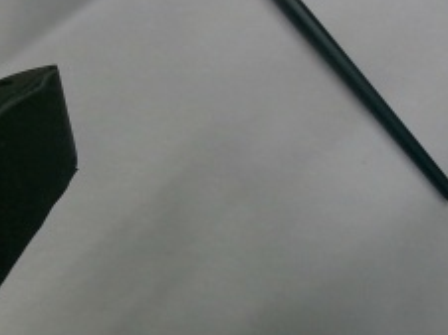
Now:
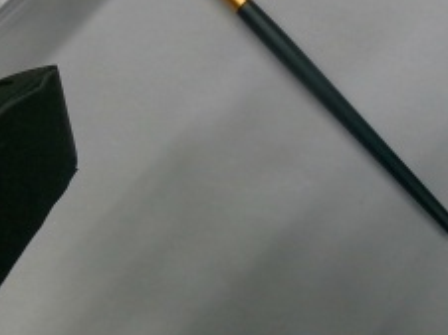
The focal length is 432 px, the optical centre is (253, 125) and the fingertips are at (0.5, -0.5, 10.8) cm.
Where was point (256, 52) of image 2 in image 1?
[274, 19]
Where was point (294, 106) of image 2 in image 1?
[305, 69]
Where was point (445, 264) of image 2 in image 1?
[443, 229]
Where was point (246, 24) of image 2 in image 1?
out of view
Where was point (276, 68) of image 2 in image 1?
[291, 33]
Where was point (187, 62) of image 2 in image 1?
[210, 21]
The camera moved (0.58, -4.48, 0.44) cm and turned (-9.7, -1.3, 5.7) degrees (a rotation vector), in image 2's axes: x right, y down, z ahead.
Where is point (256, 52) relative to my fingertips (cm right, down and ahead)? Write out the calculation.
In image 1: (274, 19)
Lens distortion: small
With the camera's turn undone = (274, 19) rotated by (9.7, 1.3, -5.7) degrees = (270, -65)
Disparity in y = -65 - 52 = -117 px
Pixels from centre = -65 - 125 = -190 px
Depth = (focal length * move down - pixels from centre * move ahead) / disparity = (432 * (-4.48) - (-190) * 0.44) / (-117) = (-1935.36 - (-83.6)) / (-117) = -1851.76 / (-117) = 15.8 cm
Right of the camera = (x - centre x) * depth / focal length = (256 - 253) * 15.8 / 432 = 0.1 cm
Down from the camera = (y - centre y) * depth / focal length = (52 - 125) * 15.8 / 432 = -2.7 cm
Offset = (right, down, depth) - fingertips = (0.1, -2.7, 15.8) - (0.5, -0.5, 10.8) = (-0.4, -2.2, 5.0) cm
Between the fingers? no
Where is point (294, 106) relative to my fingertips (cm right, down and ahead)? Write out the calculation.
In image 1: (305, 69)
Lens distortion: small
With the camera's turn undone = (305, 69) rotated by (9.7, 1.3, -5.7) degrees = (307, -14)
Disparity in y = -14 - 106 = -120 px
Pixels from centre = -14 - 125 = -139 px
Depth = (focal length * move down - pixels from centre * move ahead) / disparity = (432 * (-4.48) - (-139) * 0.44) / (-120) = (-1935.36 - (-61.16)) / (-120) = -1874.2 / (-120) = 15.6 cm
Right of the camera = (x - centre x) * depth / focal length = (294 - 253) * 15.6 / 432 = 1.5 cm
Down from the camera = (y - centre y) * depth / focal length = (106 - 125) * 15.6 / 432 = -0.7 cm
Offset = (right, down, depth) - fingertips = (1.5, -0.7, 15.6) - (0.5, -0.5, 10.8) = (1.0, -0.2, 4.8) cm
Between the fingers? no
